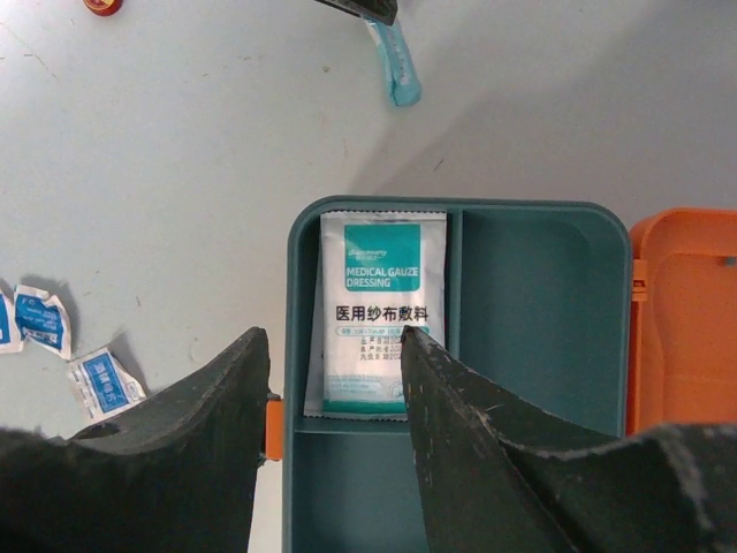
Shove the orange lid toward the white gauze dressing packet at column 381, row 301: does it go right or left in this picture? Left
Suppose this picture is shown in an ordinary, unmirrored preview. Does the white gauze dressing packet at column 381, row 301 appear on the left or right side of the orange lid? Left
